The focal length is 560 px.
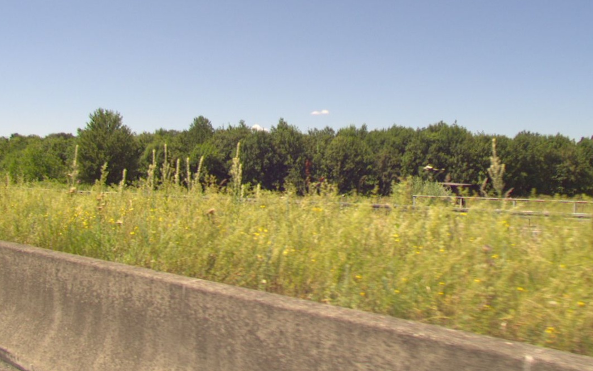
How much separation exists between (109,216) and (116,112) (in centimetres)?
7483

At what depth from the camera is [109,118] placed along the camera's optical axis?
78.3m

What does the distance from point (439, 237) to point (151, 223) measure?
4583 mm

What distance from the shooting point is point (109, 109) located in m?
77.7

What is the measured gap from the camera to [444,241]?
396 centimetres

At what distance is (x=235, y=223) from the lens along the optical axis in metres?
6.57

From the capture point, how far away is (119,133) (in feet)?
245

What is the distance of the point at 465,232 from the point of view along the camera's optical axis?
4.03m

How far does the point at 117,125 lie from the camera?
76730 millimetres

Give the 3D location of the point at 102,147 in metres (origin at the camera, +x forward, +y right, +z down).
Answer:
(76.33, -27.01, -5.10)

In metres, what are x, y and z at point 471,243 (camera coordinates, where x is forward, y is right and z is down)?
(3.51, 1.09, 0.35)

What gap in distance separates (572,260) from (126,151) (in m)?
75.9

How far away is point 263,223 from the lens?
6.30m

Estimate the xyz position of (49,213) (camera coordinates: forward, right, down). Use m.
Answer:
(7.17, -3.21, 0.34)

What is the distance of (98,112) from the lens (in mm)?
77675
